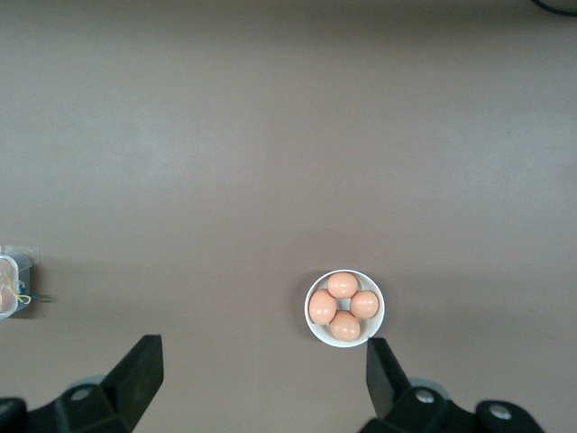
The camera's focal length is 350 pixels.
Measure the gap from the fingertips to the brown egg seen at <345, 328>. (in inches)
14.6 inches.
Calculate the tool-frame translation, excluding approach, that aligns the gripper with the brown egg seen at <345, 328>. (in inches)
3.7 inches to the right, 5.6 inches down.
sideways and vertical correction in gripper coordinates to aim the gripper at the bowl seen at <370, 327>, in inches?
5.2 inches to the right, 5.7 inches down.
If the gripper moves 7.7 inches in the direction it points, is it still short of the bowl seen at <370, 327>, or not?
Yes.
